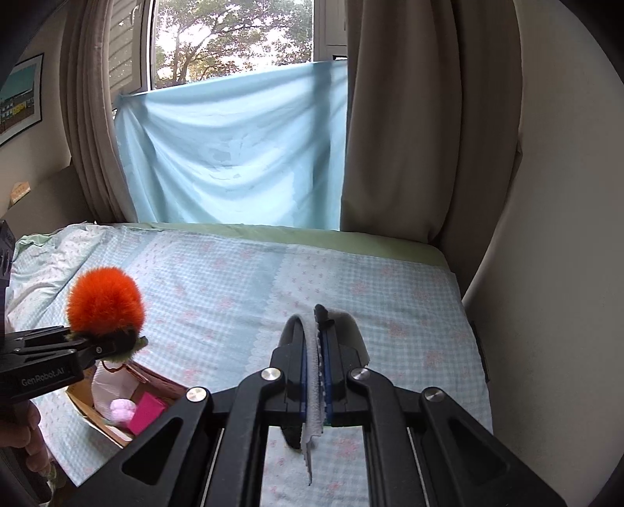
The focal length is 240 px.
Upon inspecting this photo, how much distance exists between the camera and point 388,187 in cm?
71.7

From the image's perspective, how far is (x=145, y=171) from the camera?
1.041 meters

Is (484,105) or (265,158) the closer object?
(484,105)

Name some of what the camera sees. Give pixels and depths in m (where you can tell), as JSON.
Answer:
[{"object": "pink block", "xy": [146, 417], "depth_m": 0.298}, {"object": "white cloth", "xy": [312, 394]}, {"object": "pale pink ball", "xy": [123, 410]}, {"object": "cardboard box", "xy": [84, 404]}]

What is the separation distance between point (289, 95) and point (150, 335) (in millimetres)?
952

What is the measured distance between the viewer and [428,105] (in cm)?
49.6

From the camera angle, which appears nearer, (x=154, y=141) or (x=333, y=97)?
(x=333, y=97)

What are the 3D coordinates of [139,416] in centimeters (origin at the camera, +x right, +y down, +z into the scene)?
(-32.9, 28.4, 29.6)

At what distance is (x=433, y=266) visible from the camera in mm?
694

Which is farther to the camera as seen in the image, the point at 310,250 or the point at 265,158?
the point at 265,158

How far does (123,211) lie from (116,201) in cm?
8.4

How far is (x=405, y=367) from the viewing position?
1.489 feet

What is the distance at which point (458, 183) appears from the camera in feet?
2.111

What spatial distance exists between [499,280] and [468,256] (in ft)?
0.557

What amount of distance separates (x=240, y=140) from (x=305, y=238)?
0.535 m

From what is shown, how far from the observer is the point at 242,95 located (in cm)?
77.1

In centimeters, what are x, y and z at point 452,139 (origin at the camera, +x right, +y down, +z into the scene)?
(42.4, -38.7, 55.6)

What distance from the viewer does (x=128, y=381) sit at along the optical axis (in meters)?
0.372
